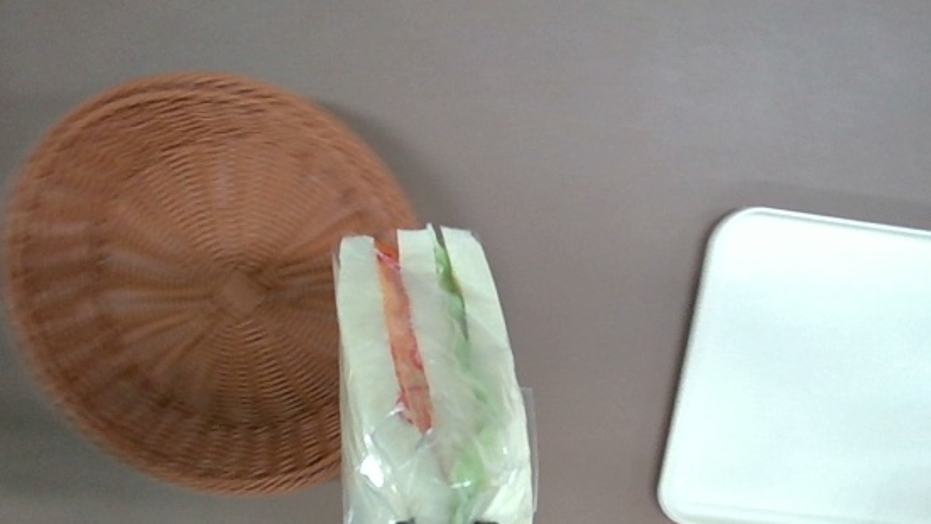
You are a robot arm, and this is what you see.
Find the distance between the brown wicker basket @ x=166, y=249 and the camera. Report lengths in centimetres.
about 47.8 centimetres
